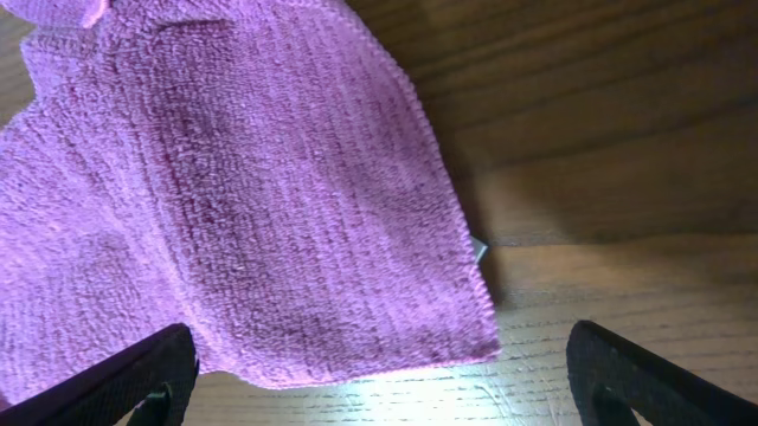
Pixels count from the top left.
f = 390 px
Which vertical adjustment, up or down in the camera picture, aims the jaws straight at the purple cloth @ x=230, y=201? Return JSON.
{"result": "up"}
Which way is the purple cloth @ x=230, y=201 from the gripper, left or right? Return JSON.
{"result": "left"}
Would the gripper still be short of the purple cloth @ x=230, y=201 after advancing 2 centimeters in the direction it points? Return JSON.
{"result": true}
